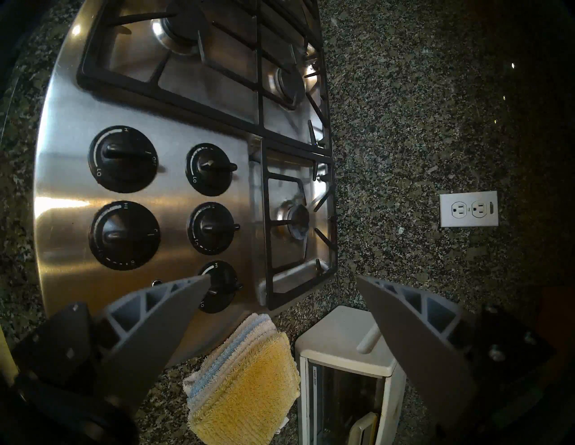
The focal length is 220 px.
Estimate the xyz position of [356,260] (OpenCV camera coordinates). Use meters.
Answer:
(0.185, 0.102, 0.550)

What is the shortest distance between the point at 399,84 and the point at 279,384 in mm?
627

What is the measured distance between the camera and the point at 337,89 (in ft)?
1.826

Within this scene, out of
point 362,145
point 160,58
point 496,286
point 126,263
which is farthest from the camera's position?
point 362,145

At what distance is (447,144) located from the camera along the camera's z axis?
1.347 ft

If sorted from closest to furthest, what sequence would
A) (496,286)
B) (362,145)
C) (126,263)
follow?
(126,263), (496,286), (362,145)

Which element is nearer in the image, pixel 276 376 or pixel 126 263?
pixel 126 263

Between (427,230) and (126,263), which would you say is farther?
(427,230)

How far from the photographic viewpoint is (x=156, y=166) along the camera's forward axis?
8.92 inches

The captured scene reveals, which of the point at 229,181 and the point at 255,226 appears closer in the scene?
the point at 229,181

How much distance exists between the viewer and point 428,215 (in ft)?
1.456

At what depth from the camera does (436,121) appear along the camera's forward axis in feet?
1.379

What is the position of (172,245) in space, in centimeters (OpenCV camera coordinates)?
(-12.6, 2.8, 23.9)

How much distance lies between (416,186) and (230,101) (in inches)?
16.20

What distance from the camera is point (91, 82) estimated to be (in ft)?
0.527

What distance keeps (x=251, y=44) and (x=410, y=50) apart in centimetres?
38.7

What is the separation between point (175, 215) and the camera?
0.797 feet

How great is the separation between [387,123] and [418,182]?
6.20 inches

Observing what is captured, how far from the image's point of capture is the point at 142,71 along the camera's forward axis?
0.224 meters

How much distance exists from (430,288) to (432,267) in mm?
47

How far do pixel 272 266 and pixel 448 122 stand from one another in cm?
46.3

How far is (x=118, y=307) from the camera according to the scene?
0.224ft

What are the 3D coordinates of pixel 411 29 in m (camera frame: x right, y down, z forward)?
(0.308, -0.461, 0.422)
